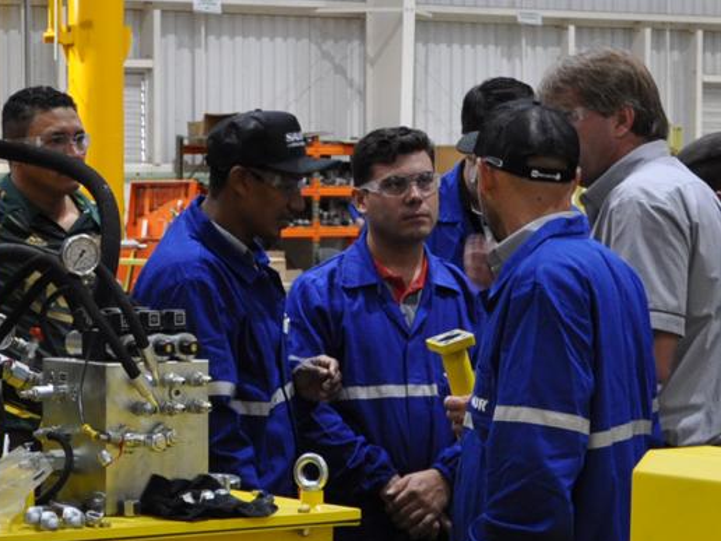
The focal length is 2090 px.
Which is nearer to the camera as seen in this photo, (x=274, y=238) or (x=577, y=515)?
(x=577, y=515)

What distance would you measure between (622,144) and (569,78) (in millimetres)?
157

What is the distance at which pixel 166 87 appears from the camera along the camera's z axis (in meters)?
15.8

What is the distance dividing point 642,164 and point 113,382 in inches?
42.1

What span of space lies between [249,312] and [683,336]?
90 cm

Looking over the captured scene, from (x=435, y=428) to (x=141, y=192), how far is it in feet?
30.2

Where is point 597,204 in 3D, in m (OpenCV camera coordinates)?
(0.44, -0.12, 3.98)

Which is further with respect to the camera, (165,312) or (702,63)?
(702,63)

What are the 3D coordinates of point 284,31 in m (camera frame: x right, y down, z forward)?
(-0.60, -1.86, 16.33)

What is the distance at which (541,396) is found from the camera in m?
3.28

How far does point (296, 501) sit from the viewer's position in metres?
3.95

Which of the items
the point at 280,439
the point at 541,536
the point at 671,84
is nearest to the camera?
the point at 541,536

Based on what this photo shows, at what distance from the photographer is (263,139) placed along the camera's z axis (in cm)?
412

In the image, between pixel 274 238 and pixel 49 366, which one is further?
pixel 274 238

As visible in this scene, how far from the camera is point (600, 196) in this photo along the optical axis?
394cm

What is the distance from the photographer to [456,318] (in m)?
4.49

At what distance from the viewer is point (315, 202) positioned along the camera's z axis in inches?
545

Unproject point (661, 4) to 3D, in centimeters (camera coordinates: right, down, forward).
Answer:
(256, -226, 1812)

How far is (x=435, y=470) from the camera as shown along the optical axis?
428 cm

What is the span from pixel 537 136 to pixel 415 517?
3.36 ft

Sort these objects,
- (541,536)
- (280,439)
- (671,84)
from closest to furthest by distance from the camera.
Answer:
1. (541,536)
2. (280,439)
3. (671,84)

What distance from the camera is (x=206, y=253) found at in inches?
165

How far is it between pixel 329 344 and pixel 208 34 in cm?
1178
